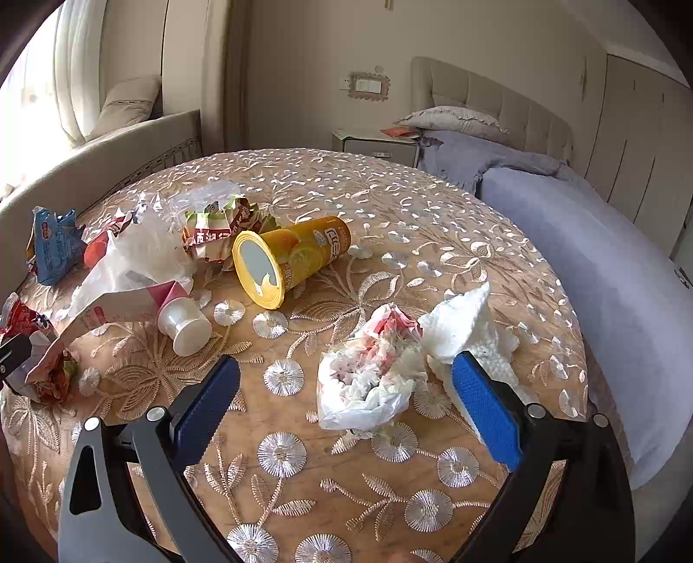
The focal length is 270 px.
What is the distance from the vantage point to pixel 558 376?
14.8 cm

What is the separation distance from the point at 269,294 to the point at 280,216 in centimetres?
15.0

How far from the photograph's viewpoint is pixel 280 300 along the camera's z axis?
16.7 centimetres

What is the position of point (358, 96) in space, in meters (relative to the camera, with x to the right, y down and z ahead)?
(0.086, -1.234, 1.432)

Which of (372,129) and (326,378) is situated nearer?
(326,378)

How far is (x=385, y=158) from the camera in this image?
4.657 feet

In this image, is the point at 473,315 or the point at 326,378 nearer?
the point at 326,378

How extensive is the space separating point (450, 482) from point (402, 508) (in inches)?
1.12

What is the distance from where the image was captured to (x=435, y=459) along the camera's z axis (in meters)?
0.11

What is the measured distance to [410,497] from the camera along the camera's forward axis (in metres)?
0.10

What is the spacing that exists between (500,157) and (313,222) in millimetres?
1227

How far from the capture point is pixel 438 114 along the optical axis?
121.5 cm

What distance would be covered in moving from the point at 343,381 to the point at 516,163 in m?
1.44

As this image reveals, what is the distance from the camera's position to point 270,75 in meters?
1.22

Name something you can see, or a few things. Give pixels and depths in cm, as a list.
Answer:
- crumpled plastic bag (368,381): 9.6 cm

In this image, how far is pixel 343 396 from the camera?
0.09 m

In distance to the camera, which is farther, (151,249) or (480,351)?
(151,249)

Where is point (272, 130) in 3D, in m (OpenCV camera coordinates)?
(-0.474, -0.999, 1.477)
